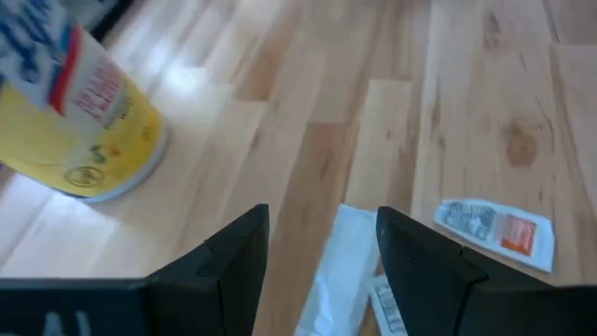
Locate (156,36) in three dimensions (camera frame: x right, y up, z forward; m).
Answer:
(-0.184, 0.171, 0.382)

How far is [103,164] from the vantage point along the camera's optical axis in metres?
0.226

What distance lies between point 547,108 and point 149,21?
45.6 cm

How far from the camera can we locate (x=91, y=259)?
23.3 cm

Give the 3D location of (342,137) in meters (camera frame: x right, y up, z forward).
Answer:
(0.033, 0.026, 0.238)

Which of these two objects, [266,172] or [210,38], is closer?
[266,172]

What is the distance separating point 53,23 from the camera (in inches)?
7.00

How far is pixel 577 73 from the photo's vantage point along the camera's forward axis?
22.0 cm

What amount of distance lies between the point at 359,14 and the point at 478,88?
0.148 metres

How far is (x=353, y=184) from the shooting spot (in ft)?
0.708

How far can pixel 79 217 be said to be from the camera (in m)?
0.257

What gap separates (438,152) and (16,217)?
1.206 feet

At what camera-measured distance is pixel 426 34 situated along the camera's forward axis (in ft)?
0.904

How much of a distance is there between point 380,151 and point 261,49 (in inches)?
7.09

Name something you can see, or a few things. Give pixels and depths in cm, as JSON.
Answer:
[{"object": "packets", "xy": [493, 229], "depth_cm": 17.9}, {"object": "white packet", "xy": [338, 271], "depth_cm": 18.7}]

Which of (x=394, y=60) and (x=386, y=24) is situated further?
(x=386, y=24)

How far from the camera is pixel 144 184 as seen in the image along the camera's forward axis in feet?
0.853

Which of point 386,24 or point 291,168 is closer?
point 291,168
